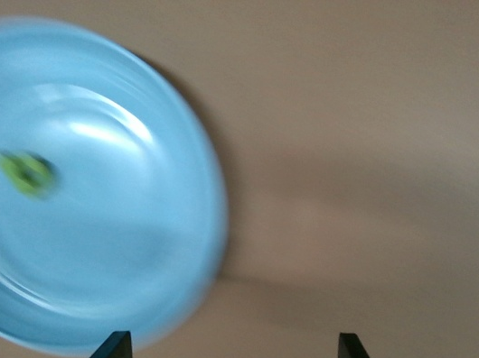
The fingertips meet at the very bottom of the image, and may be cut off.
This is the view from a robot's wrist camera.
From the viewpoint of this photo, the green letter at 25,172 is 22 cm away.
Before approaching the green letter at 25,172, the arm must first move 13 cm to the left and 9 cm up.
